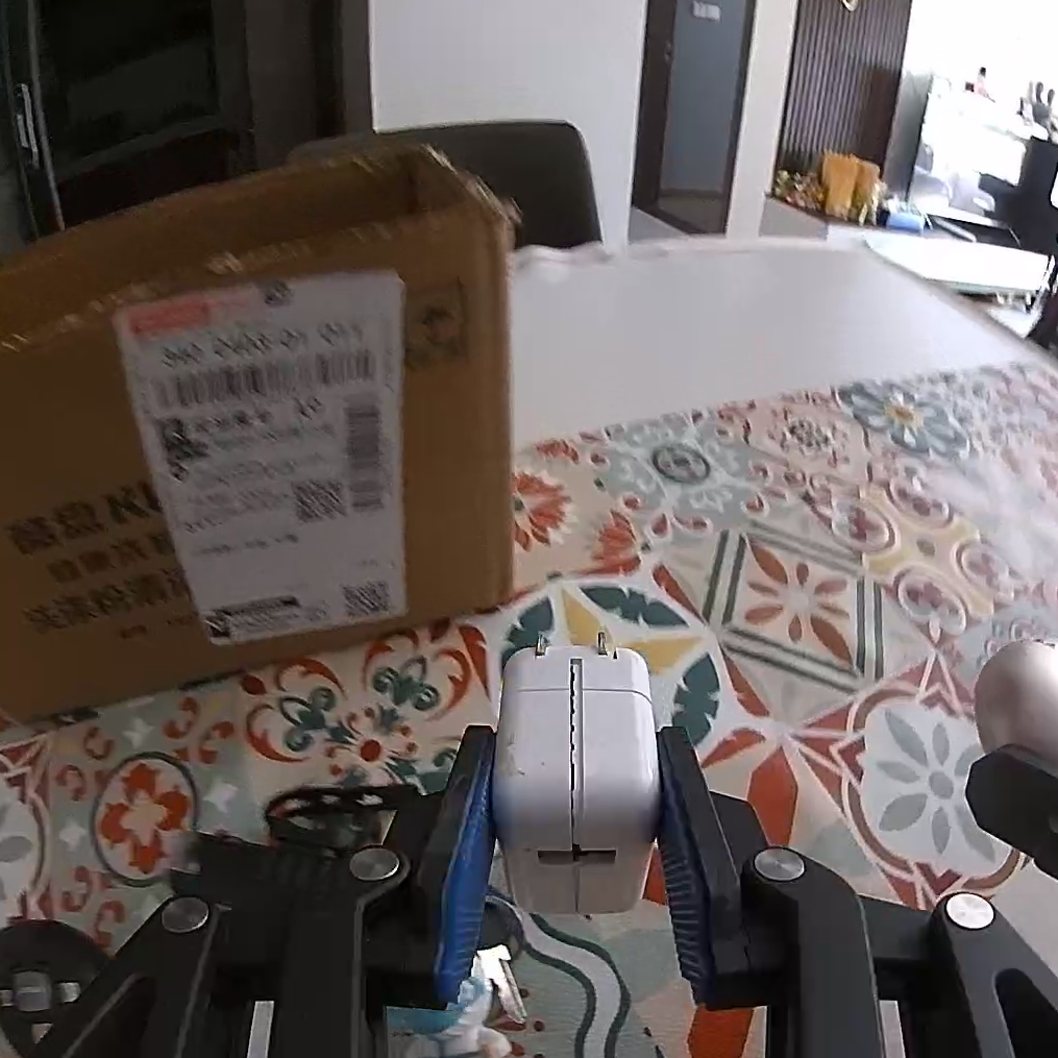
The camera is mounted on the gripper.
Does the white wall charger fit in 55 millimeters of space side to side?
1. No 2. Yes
2
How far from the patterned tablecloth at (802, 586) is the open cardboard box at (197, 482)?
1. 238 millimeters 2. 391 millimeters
1
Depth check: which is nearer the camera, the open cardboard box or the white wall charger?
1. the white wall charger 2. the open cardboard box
1
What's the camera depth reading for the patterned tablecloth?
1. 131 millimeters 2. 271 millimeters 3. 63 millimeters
2
